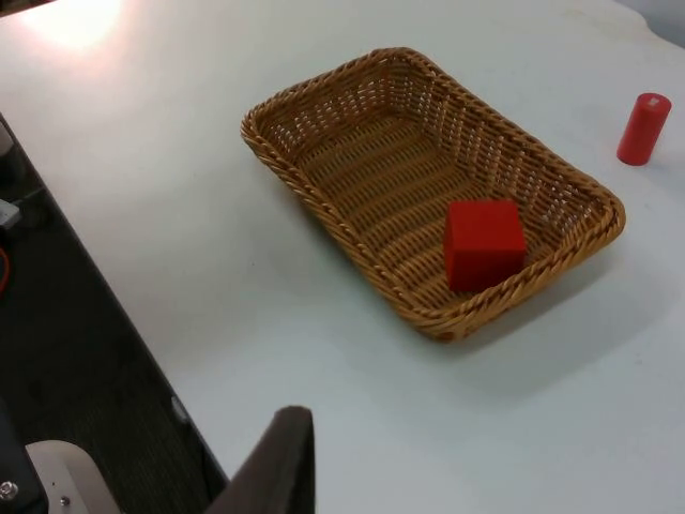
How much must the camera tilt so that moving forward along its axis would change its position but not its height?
46°
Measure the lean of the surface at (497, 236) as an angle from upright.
88°
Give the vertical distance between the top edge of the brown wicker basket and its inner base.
53 millimeters
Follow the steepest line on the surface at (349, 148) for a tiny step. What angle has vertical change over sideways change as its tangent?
1°
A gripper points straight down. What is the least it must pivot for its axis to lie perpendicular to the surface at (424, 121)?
73°
